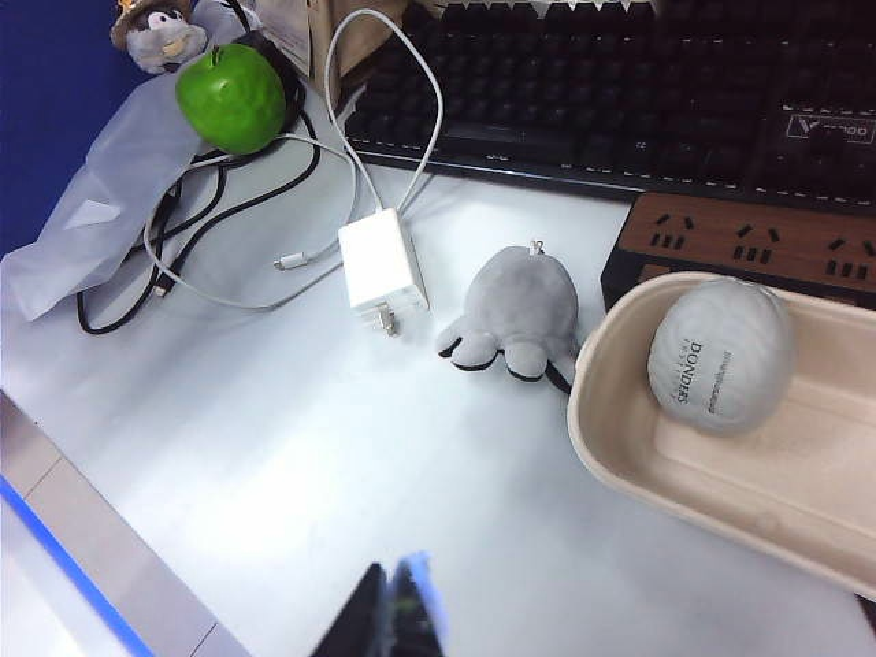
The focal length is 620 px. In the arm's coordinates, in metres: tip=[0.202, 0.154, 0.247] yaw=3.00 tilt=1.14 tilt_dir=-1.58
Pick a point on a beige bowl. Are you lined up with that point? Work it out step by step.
Beige bowl: at (821, 508)
Going straight down, the gripper lands: below the image
Error right in the image ≈ 0.117 m
Error up in the image ≈ 0.066 m
Image right, in the arm's axes = (cos(yaw), sin(yaw)) = (cos(3.00), sin(3.00)) = (-0.990, 0.141)
Image up, in the arm's axes = (-sin(yaw), cos(yaw)) = (-0.141, -0.990)
Move = error right * image right + error up * image up = 0.117 * (-0.990, 0.141) + 0.066 * (-0.141, -0.990) = (-0.125, -0.049) m
Goal = tip + move = (0.202, 0.154) + (-0.125, -0.049) = (0.077, 0.105) m
Distance to move = sqrt((-0.125)^2 + (-0.049)^2) = 0.134 m
Lined up (within 0.02 m)? 0.134 >= 0.02, so no
